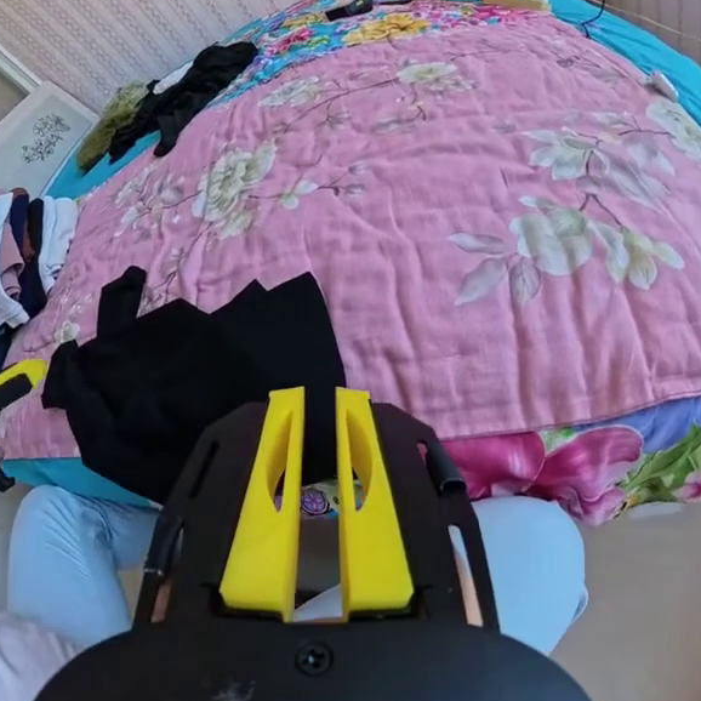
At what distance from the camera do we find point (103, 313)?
42.4cm

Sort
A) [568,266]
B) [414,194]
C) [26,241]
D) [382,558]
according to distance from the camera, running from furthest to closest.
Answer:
[26,241] > [414,194] > [568,266] > [382,558]

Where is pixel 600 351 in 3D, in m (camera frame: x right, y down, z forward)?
(0.183, -0.005, 0.213)

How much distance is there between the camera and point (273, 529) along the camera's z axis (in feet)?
0.213

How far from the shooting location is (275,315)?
30.4 cm

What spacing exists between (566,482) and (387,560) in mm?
231

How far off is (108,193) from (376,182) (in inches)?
29.26

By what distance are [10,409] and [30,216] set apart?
0.475 metres

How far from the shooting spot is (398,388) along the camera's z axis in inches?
10.02

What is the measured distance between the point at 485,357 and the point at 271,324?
18.2 centimetres

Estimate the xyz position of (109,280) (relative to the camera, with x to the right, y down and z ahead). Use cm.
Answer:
(-41.1, -13.3, 49.2)

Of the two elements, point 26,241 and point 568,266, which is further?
point 26,241

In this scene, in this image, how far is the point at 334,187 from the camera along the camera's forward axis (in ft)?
1.213

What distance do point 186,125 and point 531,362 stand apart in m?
0.865

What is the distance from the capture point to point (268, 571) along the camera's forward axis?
0.184 ft

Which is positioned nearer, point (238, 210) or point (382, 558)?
point (382, 558)

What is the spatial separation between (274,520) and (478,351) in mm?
213

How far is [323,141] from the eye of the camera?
1.409ft

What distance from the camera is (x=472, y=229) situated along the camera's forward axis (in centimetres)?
28.7

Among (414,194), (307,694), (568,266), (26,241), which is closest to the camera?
(307,694)

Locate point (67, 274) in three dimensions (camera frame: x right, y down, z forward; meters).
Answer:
(-0.612, -0.187, 0.577)

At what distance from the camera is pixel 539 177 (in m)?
0.290
